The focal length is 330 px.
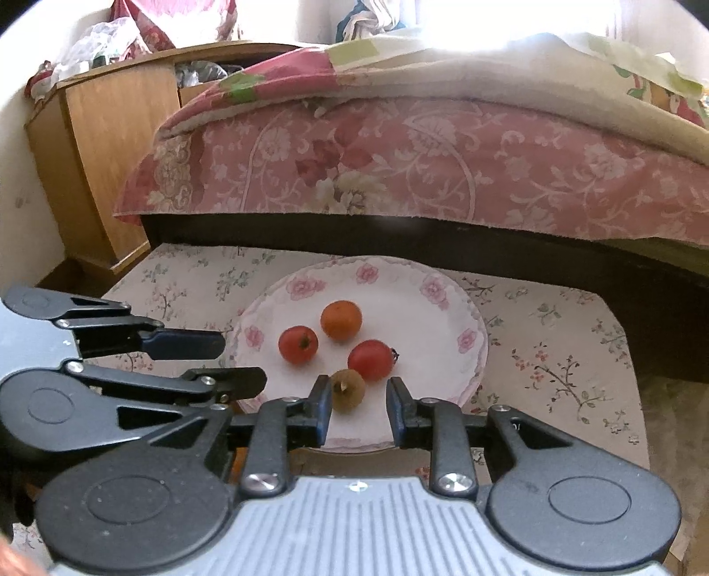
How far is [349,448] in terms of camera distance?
0.167 m

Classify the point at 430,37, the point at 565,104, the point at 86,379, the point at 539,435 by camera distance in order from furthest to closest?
the point at 430,37, the point at 565,104, the point at 86,379, the point at 539,435

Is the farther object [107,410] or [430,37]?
[430,37]

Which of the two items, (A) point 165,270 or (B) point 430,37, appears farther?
(A) point 165,270

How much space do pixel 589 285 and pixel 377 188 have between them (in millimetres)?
233

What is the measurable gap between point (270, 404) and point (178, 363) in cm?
21.4

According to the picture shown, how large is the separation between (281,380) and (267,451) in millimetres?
168

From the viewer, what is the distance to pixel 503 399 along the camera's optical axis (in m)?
0.207

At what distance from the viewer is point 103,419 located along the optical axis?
81mm

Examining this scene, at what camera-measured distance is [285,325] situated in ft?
0.882

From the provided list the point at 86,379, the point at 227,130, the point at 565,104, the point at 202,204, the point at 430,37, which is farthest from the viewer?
the point at 202,204

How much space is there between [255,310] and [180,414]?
159mm

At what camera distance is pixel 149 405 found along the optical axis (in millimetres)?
101

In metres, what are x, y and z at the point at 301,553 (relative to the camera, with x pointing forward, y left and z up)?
(0.040, 0.009, -0.037)

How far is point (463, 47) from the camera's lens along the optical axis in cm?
23.0

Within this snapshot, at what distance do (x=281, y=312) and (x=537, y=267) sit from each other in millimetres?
241

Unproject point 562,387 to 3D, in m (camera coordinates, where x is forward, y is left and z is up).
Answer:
(0.205, -0.152, -0.058)

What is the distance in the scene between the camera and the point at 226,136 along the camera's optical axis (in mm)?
336

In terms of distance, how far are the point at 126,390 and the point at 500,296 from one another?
0.948 ft

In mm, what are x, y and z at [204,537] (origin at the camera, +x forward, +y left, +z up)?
(39, 24, -36)

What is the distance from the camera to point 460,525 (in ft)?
0.149

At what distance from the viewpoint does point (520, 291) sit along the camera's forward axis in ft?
0.941

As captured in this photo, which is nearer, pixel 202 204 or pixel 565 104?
pixel 565 104
